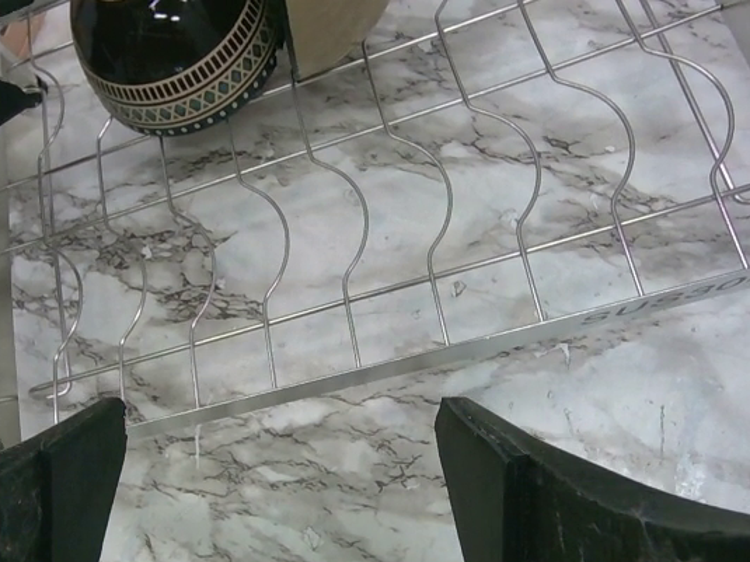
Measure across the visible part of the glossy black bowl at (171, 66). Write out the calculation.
Real size ~ 9.3 cm
Opposite edges: (83, 67), (274, 67)
Size in the image = 274 - 83 = 191 px
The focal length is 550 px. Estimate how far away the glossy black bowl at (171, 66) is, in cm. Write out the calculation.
Distance from the camera = focal length * real size / size in the image = 550 * 9.3 / 191 = 26.8 cm
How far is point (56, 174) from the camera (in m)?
0.370
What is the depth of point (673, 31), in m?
0.283
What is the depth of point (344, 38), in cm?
26.0
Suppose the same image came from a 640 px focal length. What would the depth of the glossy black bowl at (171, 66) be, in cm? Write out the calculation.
Distance from the camera = focal length * real size / size in the image = 640 * 9.3 / 191 = 31.2 cm
